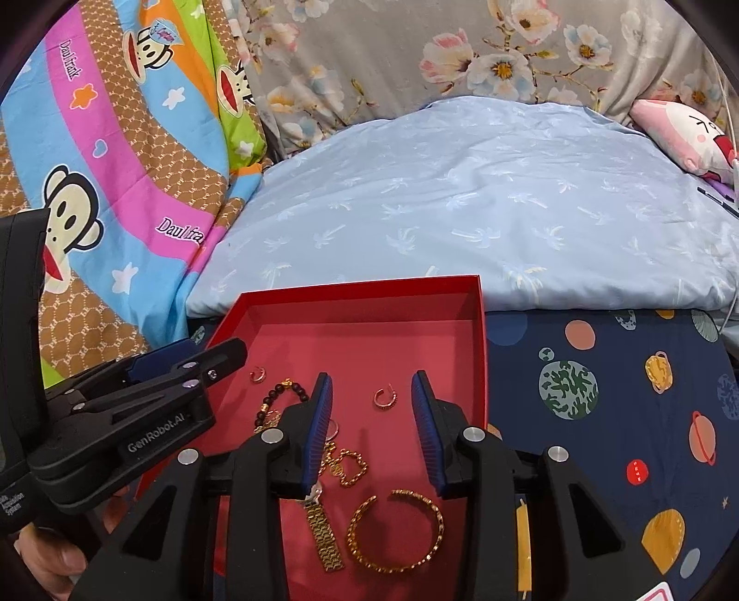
camera to the point at (394, 292) distance pls
Reply in plain English.

Depth: 23.7 cm.

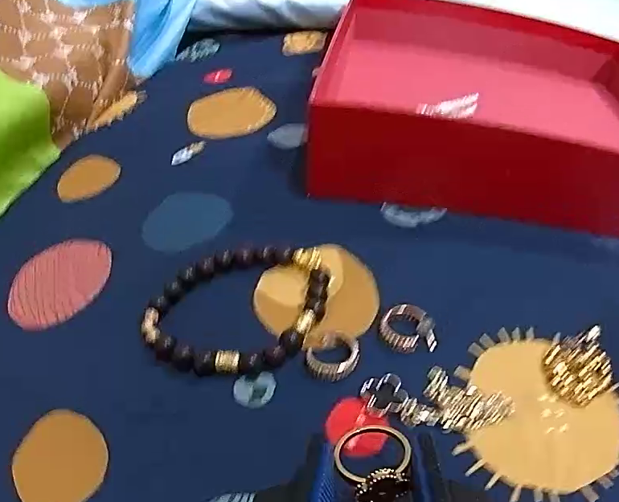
camera to the point at (137, 454) distance pls
Reply in plain English.

Depth: 13.4 cm.

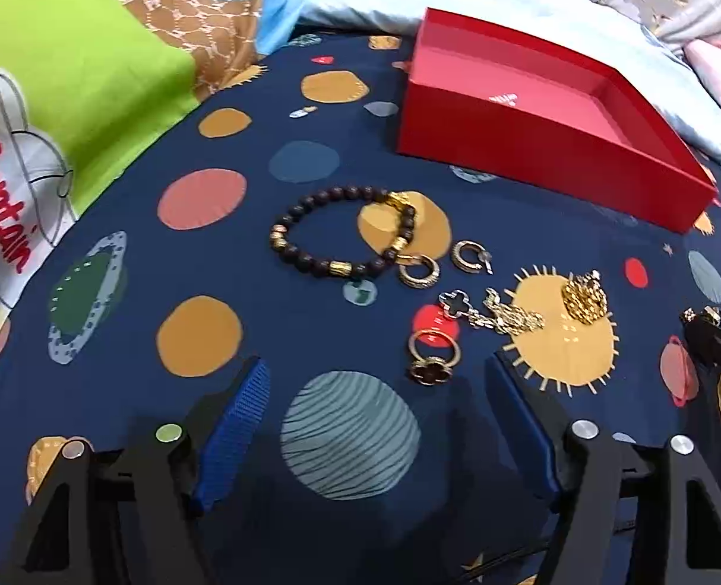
camera to the point at (334, 538) distance pls
Reply in plain English.

Depth: 9.9 cm.

